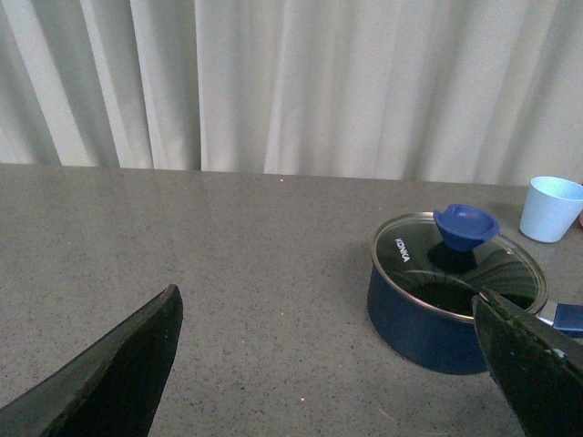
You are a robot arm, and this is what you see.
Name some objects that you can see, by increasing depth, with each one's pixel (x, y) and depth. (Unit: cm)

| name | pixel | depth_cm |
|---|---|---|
| dark blue cooking pot | [404, 300] | 32.8 |
| light blue plastic cup | [552, 205] | 51.7 |
| white curtain | [444, 90] | 64.3 |

